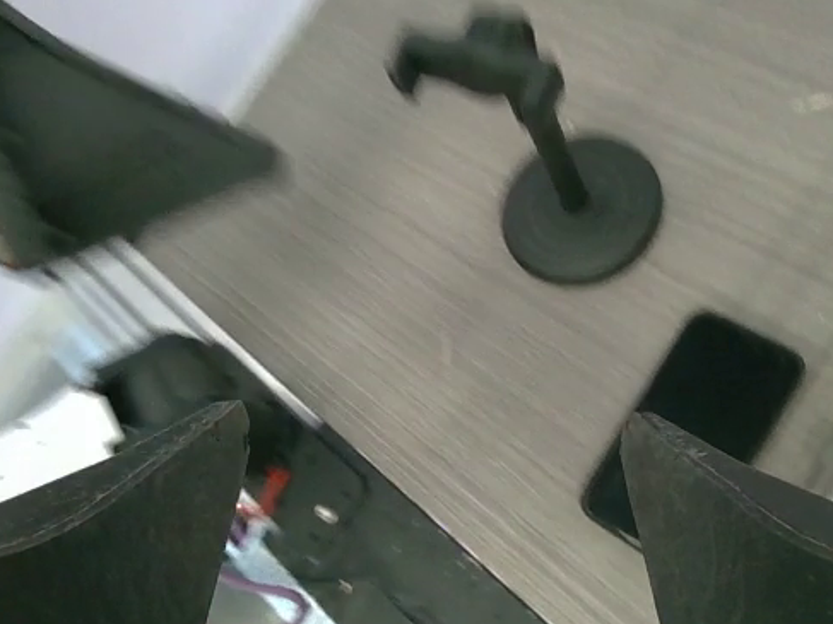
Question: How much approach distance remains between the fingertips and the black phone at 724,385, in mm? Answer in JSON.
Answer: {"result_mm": 164}

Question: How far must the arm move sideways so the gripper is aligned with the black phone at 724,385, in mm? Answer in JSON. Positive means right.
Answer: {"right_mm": 173}

